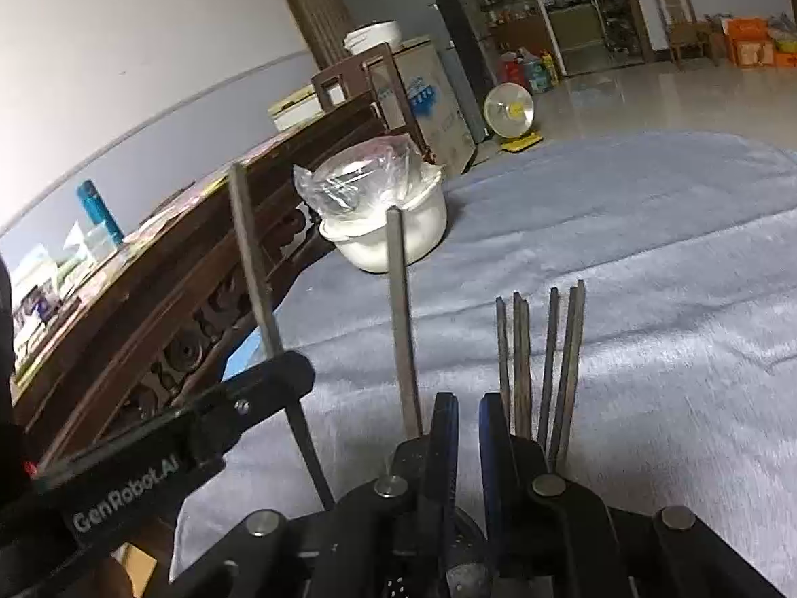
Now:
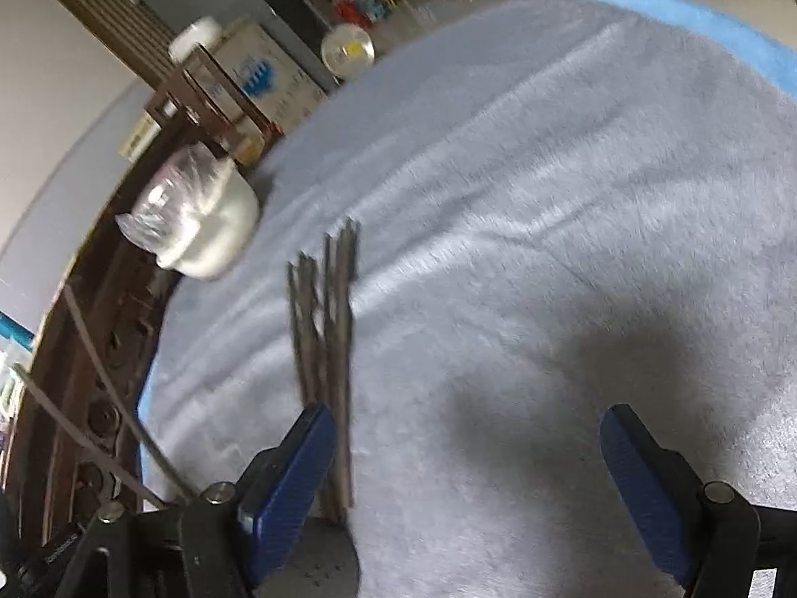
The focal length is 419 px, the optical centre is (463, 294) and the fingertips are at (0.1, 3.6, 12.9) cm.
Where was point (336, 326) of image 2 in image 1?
[565, 380]
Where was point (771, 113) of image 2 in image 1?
out of view
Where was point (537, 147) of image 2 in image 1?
[767, 284]
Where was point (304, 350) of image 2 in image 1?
[511, 389]
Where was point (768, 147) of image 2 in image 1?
out of view
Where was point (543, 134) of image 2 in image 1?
[773, 276]
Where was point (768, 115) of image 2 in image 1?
out of view
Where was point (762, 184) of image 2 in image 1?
out of view
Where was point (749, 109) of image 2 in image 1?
out of view
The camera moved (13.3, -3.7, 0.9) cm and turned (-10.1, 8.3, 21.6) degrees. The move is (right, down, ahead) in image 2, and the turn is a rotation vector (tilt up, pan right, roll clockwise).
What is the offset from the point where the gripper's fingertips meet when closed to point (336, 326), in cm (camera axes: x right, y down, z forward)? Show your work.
Match in image 1: (565, 380)
Lens distortion: small
Without the rotation = (565, 380) rotated by (10.1, -8.3, -21.6) degrees = (513, 275)
Parallax in x = 513 - 336 = 177 px
Pixels from centre = 513 - 463 = 50 px
Depth = (focal length * move right - pixels from centre * move ahead) / parallax = (419 * 13.3 - 50 * 0.9) / 177 = (5572.7 - 45) / 177 = 5527.7 / 177 = 31.2 cm
Right of the camera: about -9.8 cm
Down from the camera: about 2.5 cm
From the fingertips = (right, down, depth) - fingertips = (-9.8, 2.5, 31.2) - (0.1, 3.6, 12.9) = (-9.9, -1.1, 18.3) cm
Between the fingers? no
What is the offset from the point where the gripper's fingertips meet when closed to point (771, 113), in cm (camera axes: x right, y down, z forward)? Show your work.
Match in image 1: out of view, so can't triangulate
Depth: about 19.5 cm
Right of the camera: about 19.7 cm
Down from the camera: about -11.6 cm
From the fingertips = (right, down, depth) - fingertips = (19.7, -11.6, 19.5) - (0.1, 3.6, 12.9) = (19.6, -15.2, 6.6) cm
Between the fingers? no
